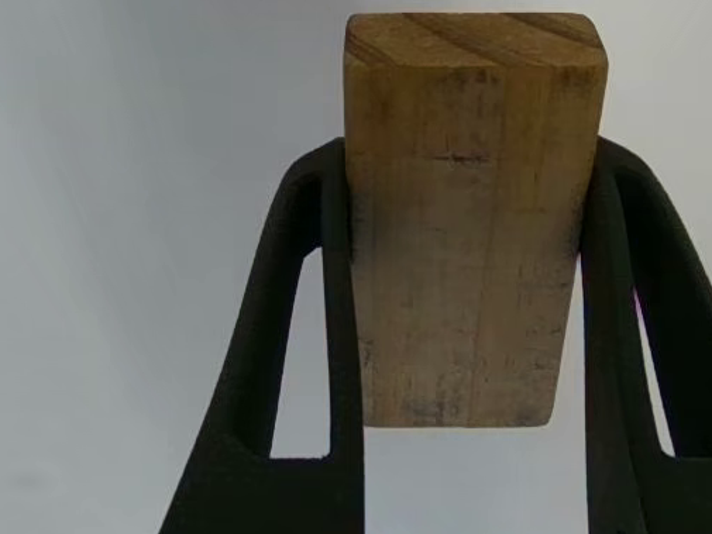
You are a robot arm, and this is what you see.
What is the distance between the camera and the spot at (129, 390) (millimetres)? Depth: 320 mm.
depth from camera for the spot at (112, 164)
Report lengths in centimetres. Its depth is about 28.2 cm.
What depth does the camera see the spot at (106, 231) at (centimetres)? Depth: 29.2 cm.
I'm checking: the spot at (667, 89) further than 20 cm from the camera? Yes.
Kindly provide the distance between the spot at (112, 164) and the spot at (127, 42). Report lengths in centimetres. I'd say 3.9 cm.
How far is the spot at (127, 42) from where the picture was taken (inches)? Depth: 10.4 in.
